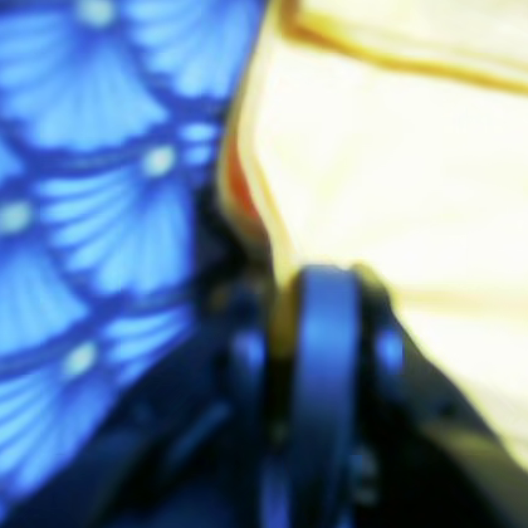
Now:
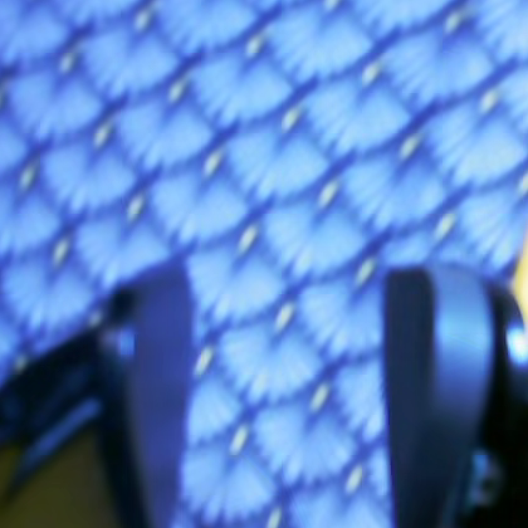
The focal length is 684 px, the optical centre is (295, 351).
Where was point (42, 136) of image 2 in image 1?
out of view
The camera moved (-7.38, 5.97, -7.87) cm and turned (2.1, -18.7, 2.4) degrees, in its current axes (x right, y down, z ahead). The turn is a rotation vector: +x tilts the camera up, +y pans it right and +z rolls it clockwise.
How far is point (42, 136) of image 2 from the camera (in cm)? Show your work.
In image 1: out of view, so can't triangulate
Estimated depth ≈ 22.4 cm
